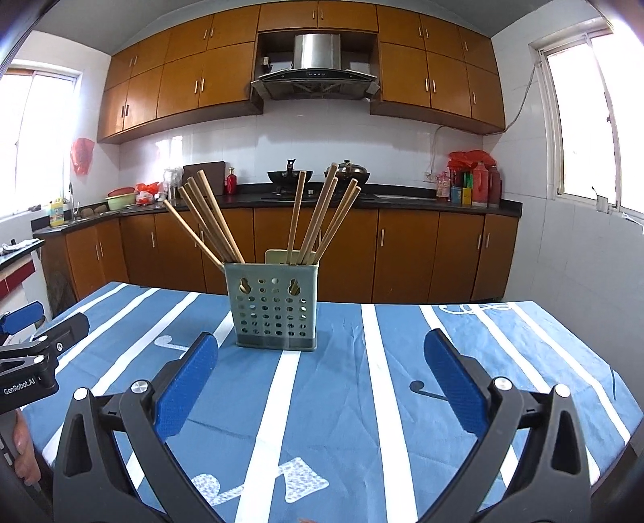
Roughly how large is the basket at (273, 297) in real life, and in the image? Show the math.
Real size: about 15.6 cm
Opposite edges: (269, 348), (271, 249)
Size in the image = sqrt((271 - 269)^2 + (348 - 249)^2) = 99 px
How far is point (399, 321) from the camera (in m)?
0.461
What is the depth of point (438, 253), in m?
1.544
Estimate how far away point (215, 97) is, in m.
1.386
